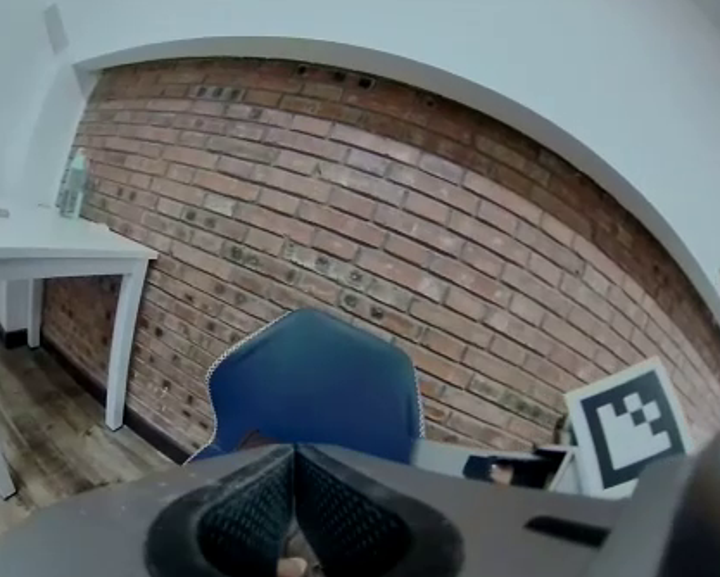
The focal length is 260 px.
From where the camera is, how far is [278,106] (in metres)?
0.652

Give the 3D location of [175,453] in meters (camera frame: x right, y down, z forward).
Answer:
(-0.660, 0.625, 0.694)

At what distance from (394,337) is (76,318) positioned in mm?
1277

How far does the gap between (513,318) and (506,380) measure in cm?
16.9

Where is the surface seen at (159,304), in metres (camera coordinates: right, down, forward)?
(-0.641, 0.043, 0.679)

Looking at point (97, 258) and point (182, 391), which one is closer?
point (97, 258)

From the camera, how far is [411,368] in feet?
1.715

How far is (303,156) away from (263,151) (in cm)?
11.9

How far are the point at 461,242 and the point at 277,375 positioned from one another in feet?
1.778

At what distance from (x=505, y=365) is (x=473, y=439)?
0.233 meters

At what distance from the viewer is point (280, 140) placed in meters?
0.657

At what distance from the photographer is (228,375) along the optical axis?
45.0cm

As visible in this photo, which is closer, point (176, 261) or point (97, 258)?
point (97, 258)

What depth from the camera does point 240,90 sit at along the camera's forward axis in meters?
0.648

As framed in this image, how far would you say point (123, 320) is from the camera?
1.995 ft

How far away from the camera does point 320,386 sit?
481mm

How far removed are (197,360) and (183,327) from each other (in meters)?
0.116

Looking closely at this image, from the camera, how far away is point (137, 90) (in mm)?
644

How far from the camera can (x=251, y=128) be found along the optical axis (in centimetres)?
65.5

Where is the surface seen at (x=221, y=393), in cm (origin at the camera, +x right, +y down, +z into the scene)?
(-27.2, 21.3, 44.8)
